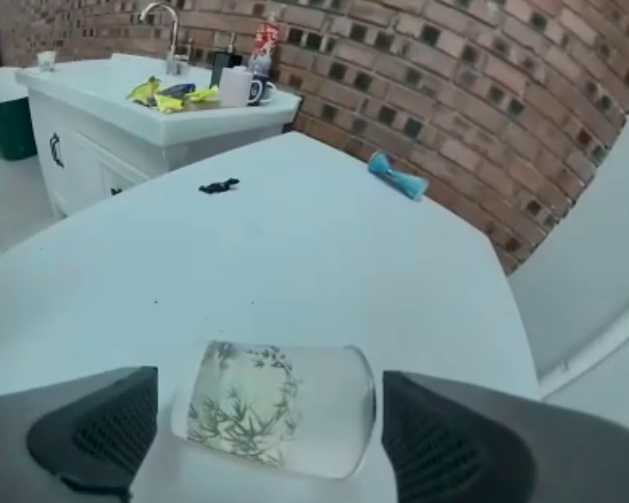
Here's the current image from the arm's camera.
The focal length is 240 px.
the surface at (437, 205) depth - 61.2 cm.
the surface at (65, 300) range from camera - 12.4 cm.
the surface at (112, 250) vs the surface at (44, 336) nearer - The surface at (44, 336).
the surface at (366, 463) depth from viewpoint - 14.3 cm.
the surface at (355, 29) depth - 53.2 cm.
